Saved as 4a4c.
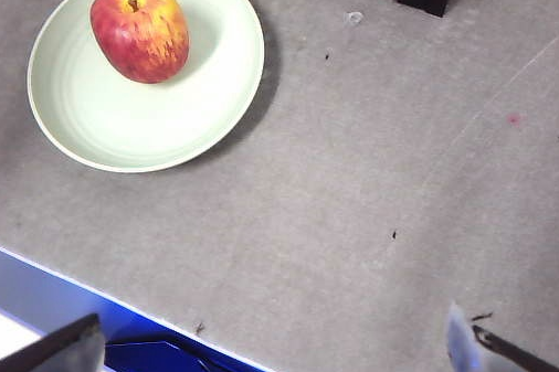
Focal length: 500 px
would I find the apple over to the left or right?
left
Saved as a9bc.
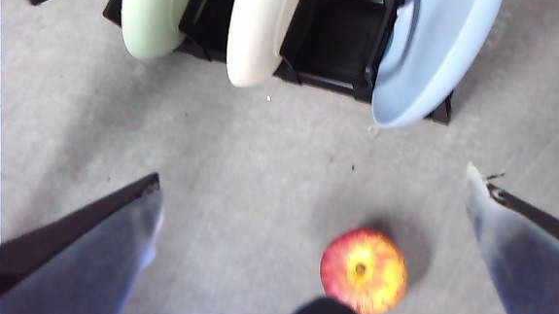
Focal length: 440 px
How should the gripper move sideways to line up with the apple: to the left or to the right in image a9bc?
right
